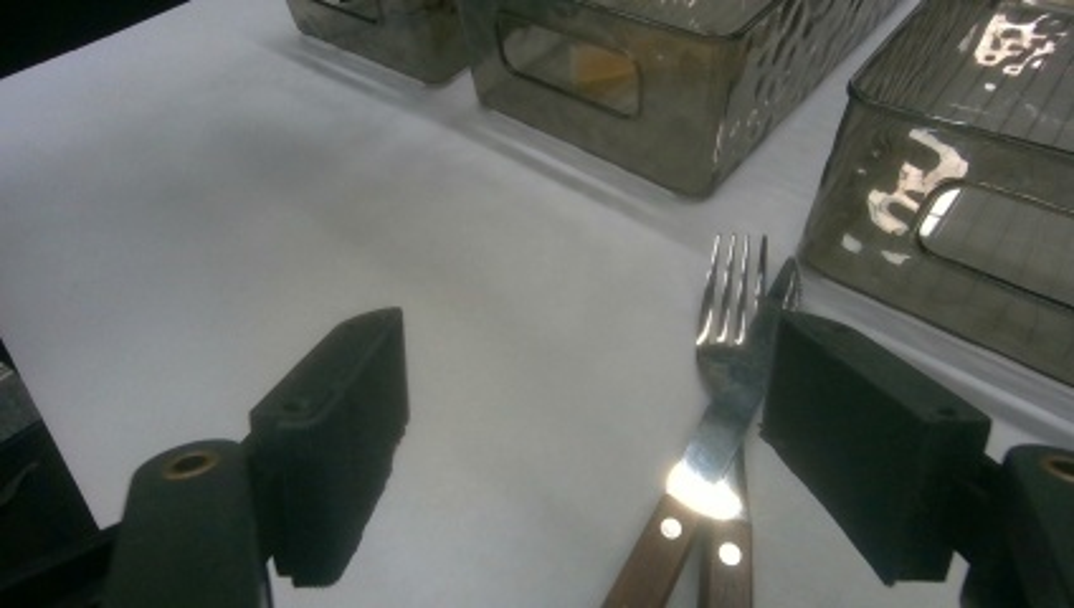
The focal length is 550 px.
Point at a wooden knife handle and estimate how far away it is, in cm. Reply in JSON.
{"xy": [649, 571], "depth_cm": 15.1}
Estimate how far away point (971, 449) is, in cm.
6.7
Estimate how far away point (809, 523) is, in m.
0.163
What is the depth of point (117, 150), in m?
0.329
